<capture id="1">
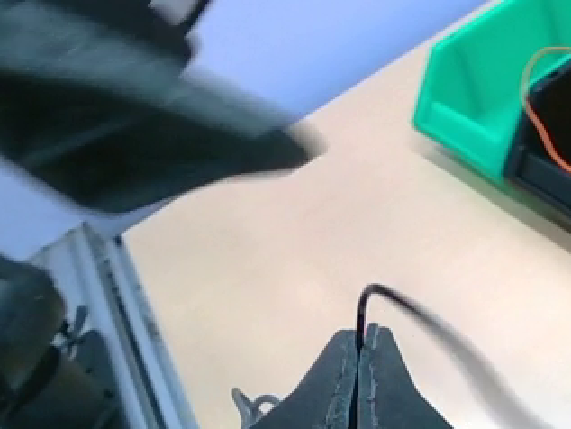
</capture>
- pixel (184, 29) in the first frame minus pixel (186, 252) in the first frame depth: -16.4 inches.
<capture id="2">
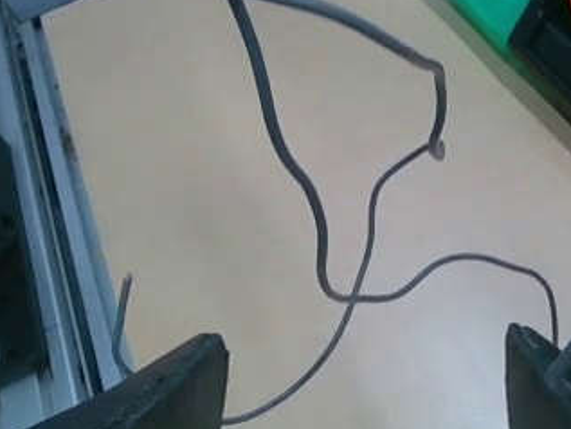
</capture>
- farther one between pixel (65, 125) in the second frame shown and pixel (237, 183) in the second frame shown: Pixel (65, 125) in the second frame shown.
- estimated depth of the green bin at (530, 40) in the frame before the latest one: 22.2 inches.
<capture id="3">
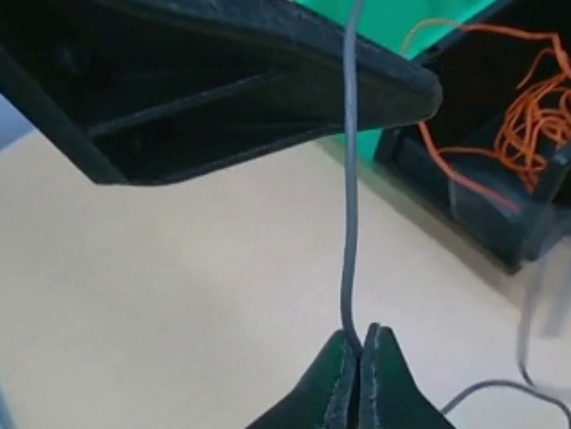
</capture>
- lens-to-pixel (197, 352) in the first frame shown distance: 20.7 inches.
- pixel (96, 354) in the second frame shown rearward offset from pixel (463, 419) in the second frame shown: 3.4 inches.
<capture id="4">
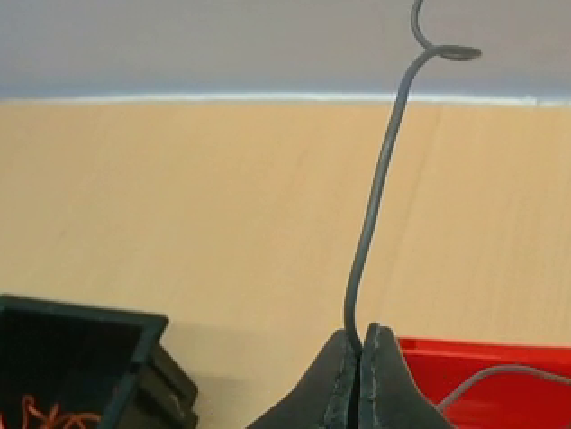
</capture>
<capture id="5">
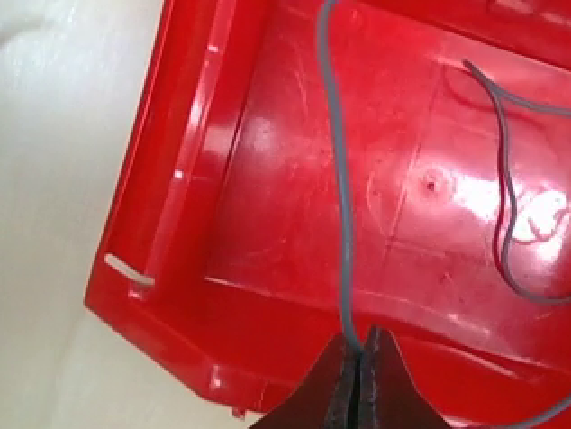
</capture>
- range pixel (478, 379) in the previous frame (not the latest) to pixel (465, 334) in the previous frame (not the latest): 3.4 inches.
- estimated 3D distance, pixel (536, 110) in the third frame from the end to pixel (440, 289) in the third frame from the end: 4.9 inches.
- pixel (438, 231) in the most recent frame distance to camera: 9.0 inches.
